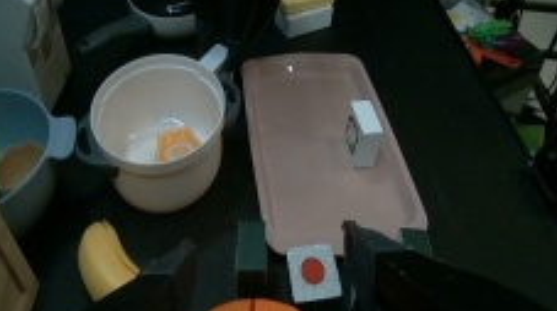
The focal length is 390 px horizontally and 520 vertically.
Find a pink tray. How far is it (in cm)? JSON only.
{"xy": [295, 104], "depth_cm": 49.1}
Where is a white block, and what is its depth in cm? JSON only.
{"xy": [364, 131], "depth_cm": 41.1}
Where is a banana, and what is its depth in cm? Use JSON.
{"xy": [104, 263], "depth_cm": 32.1}
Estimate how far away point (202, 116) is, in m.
0.429
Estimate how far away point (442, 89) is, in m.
0.523
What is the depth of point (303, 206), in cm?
40.8
